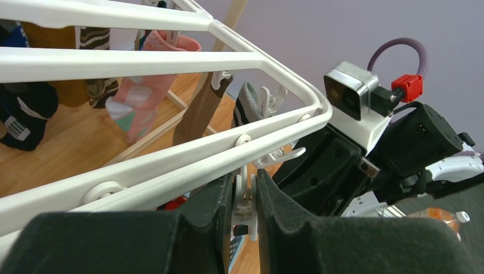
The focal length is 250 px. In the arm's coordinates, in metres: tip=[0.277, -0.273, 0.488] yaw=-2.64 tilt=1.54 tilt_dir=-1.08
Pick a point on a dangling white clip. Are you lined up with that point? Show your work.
Dangling white clip: at (244, 212)
Where the gripper would land if lowered straight down: (245, 170)
Error right in the picture ≈ 0.001 m
Error up in the picture ≈ -0.025 m
Picture right, in the arm's axes = (cos(yaw), sin(yaw)) = (cos(-2.64), sin(-2.64)) = (-0.877, -0.481)
Picture up, in the arm's axes = (-sin(yaw), cos(yaw)) = (0.481, -0.877)
Move = error right × picture right + error up × picture up = 0.001 × (-0.877, -0.481) + (-0.025) × (0.481, -0.877) = (-0.013, 0.021) m
Goal = tip + move = (0.277, -0.273) + (-0.013, 0.021) = (0.264, -0.252) m
Length of the move = √((-0.013)² + 0.021²) = 0.025 m
Lined up (within 0.02 m)? 0.025 ≥ 0.02, so no
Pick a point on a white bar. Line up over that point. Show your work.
White bar: at (106, 11)
Where the gripper would land if lowered straight down: (245, 170)
Error right in the picture ≈ -0.120 m
Error up in the picture ≈ 0.123 m
Picture right, in the arm's axes = (cos(yaw), sin(yaw)) = (cos(-2.64), sin(-2.64)) = (-0.877, -0.481)
Picture up, in the arm's axes = (-sin(yaw), cos(yaw)) = (0.481, -0.877)
Move = error right × picture right + error up × picture up = -0.120 × (-0.877, -0.481) + 0.123 × (0.481, -0.877) = (0.164, -0.050) m
Goal = tip + move = (0.277, -0.273) + (0.164, -0.050) = (0.441, -0.323) m
Length of the move = √(0.164² + (-0.050)²) = 0.171 m
Lined up already (within 0.02 m)? 0.171 ≥ 0.02, so no
